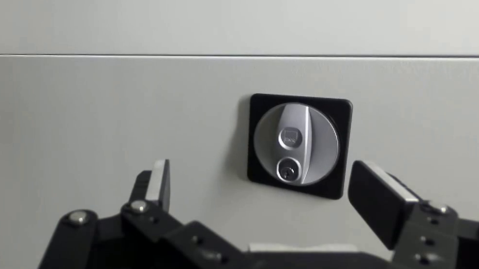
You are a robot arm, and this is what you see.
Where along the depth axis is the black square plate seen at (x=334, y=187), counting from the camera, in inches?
11.3 inches
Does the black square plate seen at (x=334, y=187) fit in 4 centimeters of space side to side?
nope
